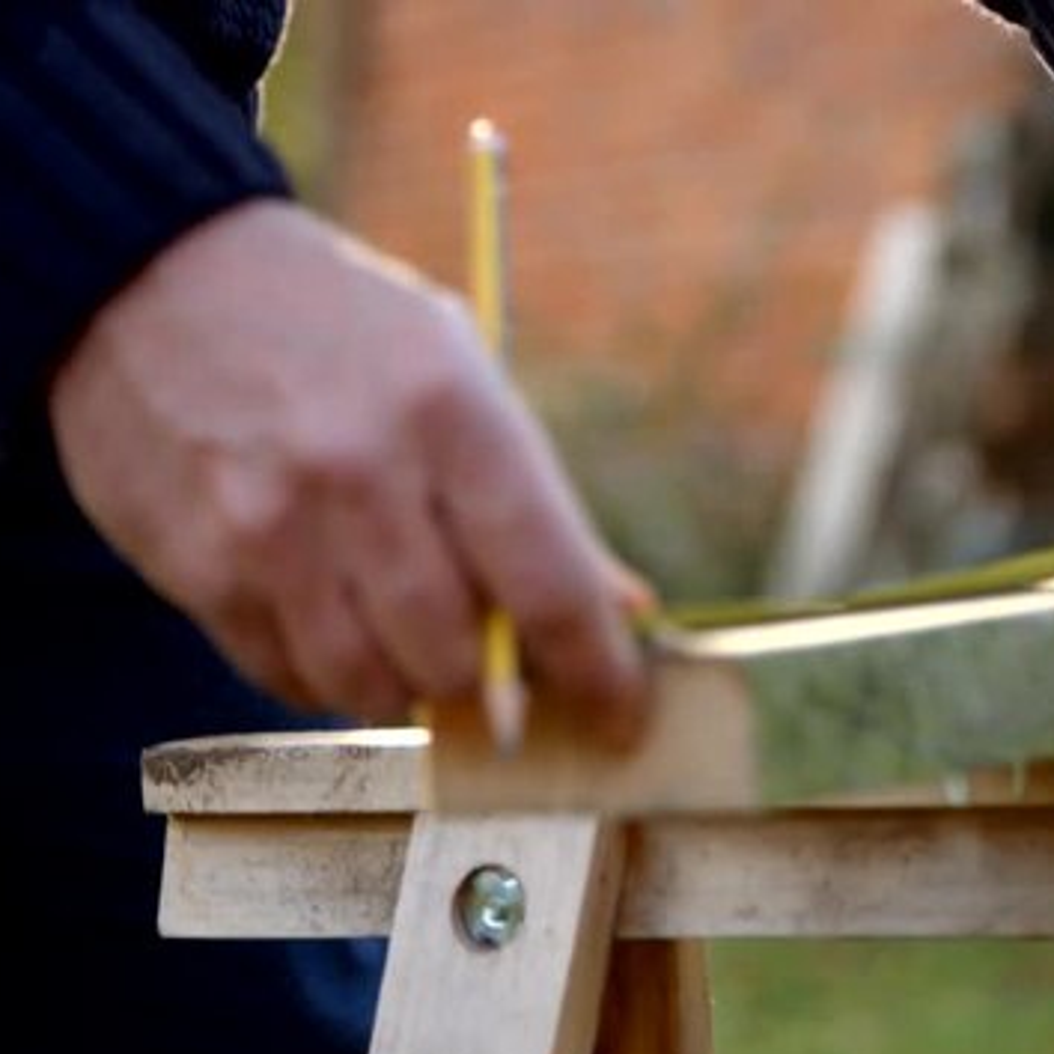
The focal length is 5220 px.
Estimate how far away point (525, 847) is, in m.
1.693
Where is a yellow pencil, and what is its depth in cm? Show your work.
Position in the image: (492, 329)
Opposite edges: (480, 120), (504, 751)
Apparent span = sqrt((504 - 480)**2 + (751 - 120)**2) = 631 px
Actual span ~ 17.0 cm
Distance = focal length * actual span / apparent span = 5220 * 17.0 / 631 = 140.6 cm
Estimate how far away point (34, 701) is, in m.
2.052
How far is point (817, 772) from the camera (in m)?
1.444
